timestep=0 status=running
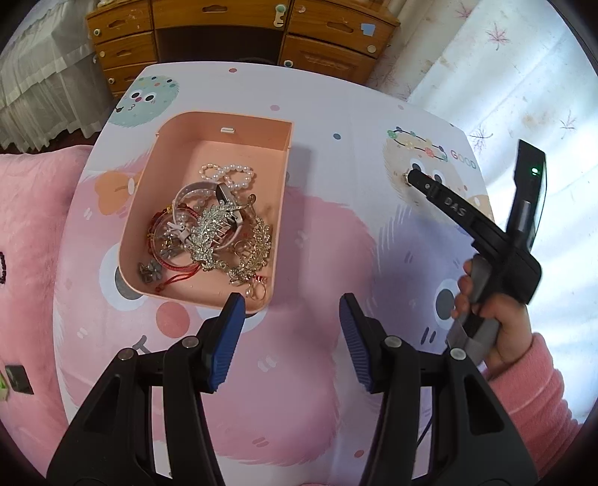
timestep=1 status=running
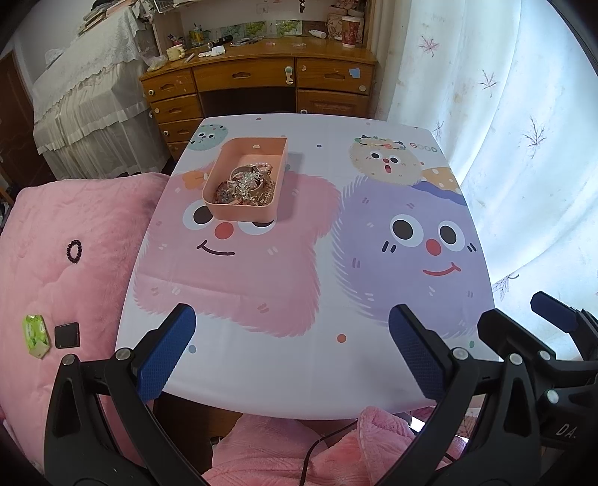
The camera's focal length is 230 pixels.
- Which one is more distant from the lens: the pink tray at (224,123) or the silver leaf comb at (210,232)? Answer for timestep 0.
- the pink tray
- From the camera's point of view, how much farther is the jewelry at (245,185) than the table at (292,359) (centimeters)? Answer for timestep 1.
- approximately 11 centimetres
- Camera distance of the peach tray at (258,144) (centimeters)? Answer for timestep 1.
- approximately 46 centimetres
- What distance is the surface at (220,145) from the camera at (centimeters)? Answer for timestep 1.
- approximately 51 centimetres
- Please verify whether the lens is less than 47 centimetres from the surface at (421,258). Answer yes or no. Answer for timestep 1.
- yes
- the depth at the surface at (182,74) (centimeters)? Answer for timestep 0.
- approximately 27 centimetres
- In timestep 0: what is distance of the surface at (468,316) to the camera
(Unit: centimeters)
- approximately 15 centimetres
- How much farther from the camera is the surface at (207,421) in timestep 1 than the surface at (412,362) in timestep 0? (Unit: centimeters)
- 64 centimetres
